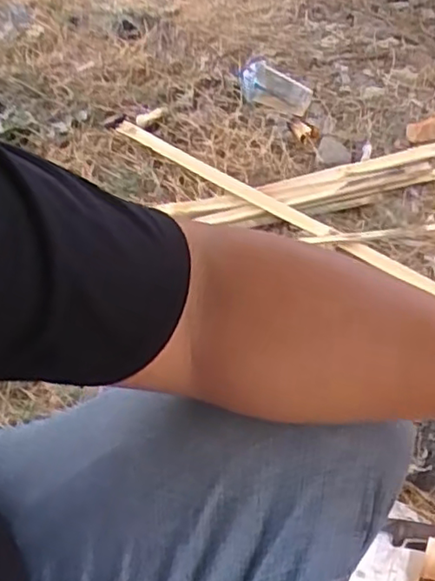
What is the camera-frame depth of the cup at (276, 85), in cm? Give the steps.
Edges: (240, 72), (306, 112)
Actual size across the line of sight ~ 16.3 cm
Apparent size = sqrt((306 - 240)**2 + (112 - 72)**2) = 77 px
Focal length ~ 630 px
Distance = focal length * actual size / apparent size = 630 * 16.3 / 77 = 133.4 cm
